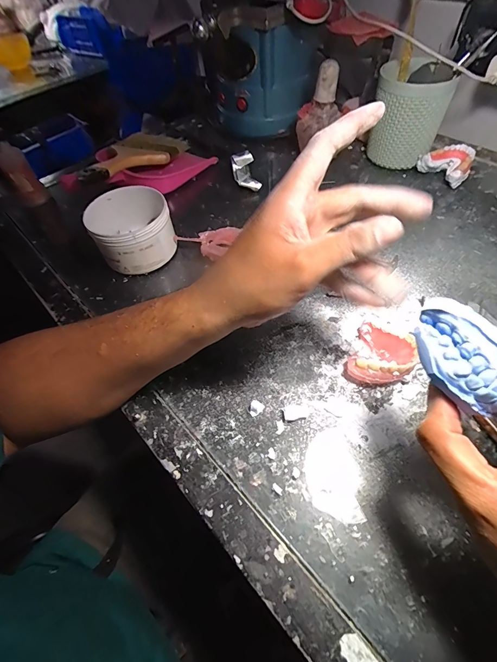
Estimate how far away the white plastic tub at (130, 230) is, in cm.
39.3
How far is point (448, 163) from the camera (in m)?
0.436
